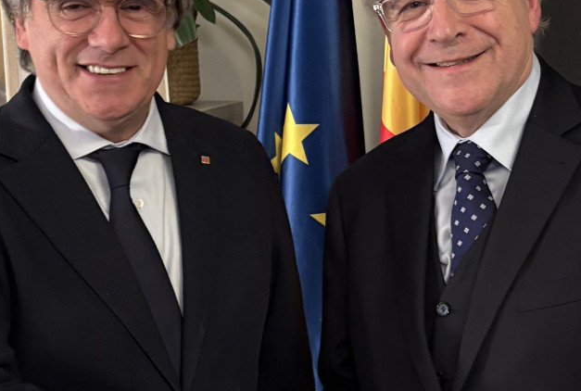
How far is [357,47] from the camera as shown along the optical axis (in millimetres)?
2609

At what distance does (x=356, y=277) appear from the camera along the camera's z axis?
155 cm

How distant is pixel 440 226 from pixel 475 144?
0.47 ft

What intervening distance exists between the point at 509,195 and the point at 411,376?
0.32m

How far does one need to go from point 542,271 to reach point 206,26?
1.61 metres

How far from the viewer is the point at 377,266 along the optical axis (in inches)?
59.3

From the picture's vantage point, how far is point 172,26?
1.53 meters

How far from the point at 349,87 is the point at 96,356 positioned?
1274mm

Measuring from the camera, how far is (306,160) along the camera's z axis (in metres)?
2.41

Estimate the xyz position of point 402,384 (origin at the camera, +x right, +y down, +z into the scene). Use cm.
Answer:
(18, 30, 145)

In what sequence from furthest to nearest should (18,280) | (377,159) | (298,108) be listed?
(298,108) → (377,159) → (18,280)

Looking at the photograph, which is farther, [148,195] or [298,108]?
[298,108]

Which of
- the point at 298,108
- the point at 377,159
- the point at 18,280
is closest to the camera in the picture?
the point at 18,280

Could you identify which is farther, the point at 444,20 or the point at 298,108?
the point at 298,108

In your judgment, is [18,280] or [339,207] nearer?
[18,280]

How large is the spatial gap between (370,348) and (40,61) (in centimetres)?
69

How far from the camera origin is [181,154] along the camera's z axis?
5.00ft

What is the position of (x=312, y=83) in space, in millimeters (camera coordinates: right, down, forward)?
(58, -289, 2390)

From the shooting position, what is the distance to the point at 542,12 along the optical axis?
2.40 meters

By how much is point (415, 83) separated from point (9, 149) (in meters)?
0.66

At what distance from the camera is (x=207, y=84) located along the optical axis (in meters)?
2.75

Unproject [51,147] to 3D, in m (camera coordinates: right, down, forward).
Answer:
(-0.36, -0.07, 1.41)

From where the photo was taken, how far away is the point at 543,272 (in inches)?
53.5
